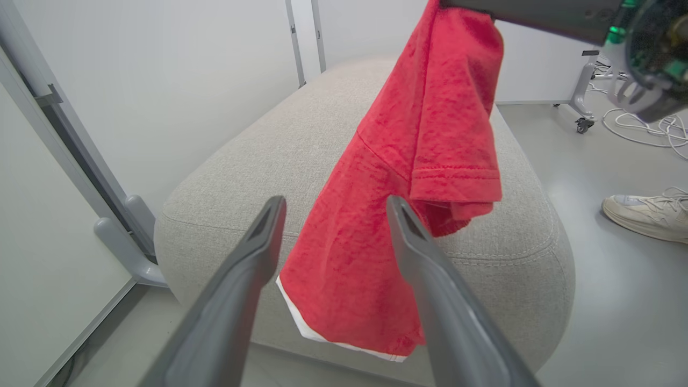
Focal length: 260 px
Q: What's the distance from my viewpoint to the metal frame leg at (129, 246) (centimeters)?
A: 58 cm
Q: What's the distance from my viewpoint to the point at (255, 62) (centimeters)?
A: 102 cm
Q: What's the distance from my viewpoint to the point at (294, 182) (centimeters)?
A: 34 cm
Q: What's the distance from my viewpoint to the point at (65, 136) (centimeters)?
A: 46 cm
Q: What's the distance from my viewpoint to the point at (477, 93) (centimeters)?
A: 13 cm
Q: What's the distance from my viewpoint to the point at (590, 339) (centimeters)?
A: 43 cm
